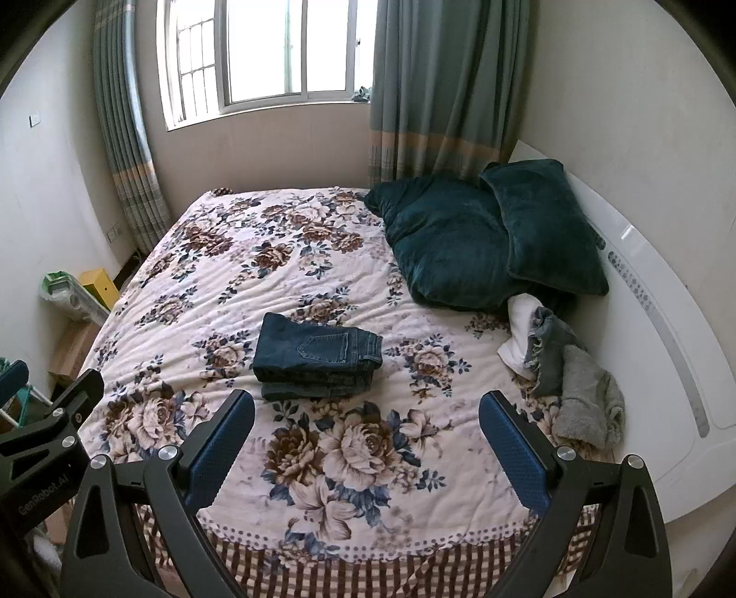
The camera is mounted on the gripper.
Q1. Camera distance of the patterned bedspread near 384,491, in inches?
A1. I'd estimate 21 in.

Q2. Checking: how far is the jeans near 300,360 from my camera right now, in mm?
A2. Looks like 657 mm.

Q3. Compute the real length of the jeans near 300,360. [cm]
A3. It's 30 cm long.

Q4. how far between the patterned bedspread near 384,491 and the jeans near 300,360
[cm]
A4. The distance is about 36 cm.

